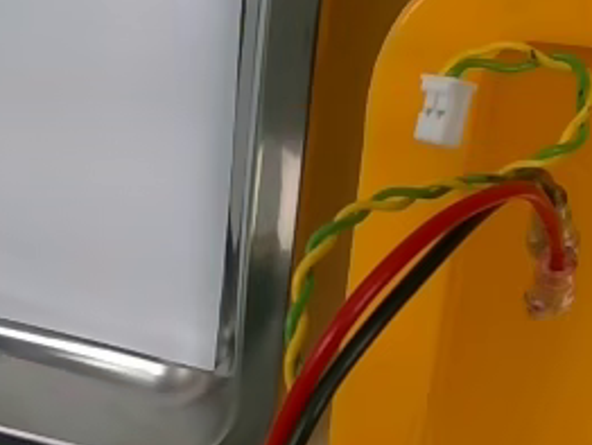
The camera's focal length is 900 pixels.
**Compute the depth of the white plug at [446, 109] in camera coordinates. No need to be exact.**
approx. 14 cm

